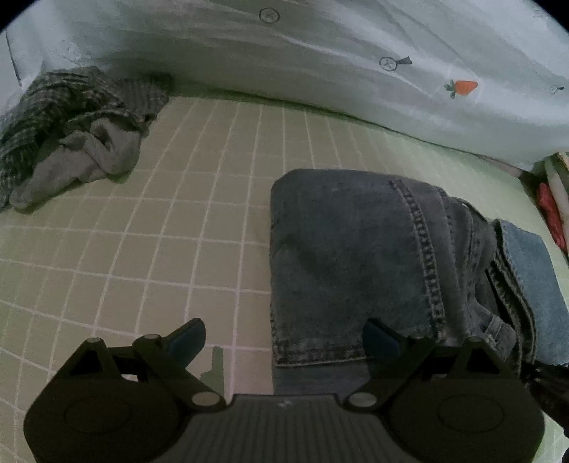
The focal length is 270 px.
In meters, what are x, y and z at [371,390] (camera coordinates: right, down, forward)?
(0.023, 0.035, 0.064)

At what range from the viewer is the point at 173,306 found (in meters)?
0.193

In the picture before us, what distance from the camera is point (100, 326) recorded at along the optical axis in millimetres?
169

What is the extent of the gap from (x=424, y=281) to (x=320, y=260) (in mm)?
74

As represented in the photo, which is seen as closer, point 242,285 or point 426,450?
point 426,450

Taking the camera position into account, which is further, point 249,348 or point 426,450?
point 249,348

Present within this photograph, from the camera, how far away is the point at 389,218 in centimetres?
17.9

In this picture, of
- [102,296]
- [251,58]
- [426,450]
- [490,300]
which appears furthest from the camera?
[251,58]

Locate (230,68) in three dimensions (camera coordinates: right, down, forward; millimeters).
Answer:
(-96, -319, 346)

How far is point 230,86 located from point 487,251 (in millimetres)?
456

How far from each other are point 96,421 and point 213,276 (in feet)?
0.574

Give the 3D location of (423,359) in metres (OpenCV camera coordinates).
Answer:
(0.046, 0.033, 0.078)

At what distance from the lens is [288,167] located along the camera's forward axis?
1.022ft

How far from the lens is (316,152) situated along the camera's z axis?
34.3 centimetres

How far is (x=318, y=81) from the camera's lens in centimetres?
35.9

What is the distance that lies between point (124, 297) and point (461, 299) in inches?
10.43

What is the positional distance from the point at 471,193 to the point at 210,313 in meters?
0.486

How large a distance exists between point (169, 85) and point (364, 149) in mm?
366

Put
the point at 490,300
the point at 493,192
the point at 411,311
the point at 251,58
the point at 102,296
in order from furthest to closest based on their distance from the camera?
the point at 493,192
the point at 251,58
the point at 490,300
the point at 102,296
the point at 411,311

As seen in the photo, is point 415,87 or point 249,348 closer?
point 249,348

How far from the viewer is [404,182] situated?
20.3 centimetres

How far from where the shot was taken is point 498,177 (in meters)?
0.509

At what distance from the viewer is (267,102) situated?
0.407 metres
